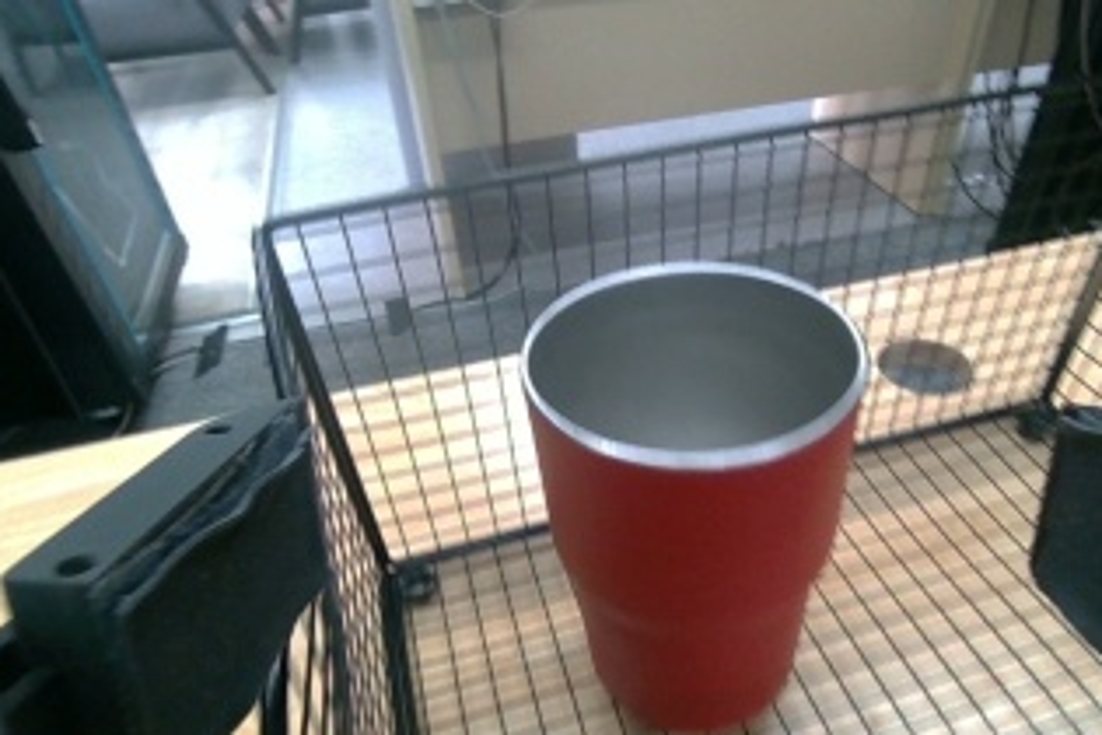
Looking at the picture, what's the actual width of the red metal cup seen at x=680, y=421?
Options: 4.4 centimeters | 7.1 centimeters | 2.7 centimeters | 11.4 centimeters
7.1 centimeters
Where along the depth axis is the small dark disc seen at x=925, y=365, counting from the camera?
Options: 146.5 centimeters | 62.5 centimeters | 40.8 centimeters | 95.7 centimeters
40.8 centimeters
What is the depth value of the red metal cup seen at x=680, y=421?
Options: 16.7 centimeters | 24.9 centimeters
24.9 centimeters
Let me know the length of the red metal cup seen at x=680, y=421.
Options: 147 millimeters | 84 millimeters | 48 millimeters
147 millimeters
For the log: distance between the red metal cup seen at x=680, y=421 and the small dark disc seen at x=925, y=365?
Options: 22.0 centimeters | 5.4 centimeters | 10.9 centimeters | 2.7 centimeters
22.0 centimeters
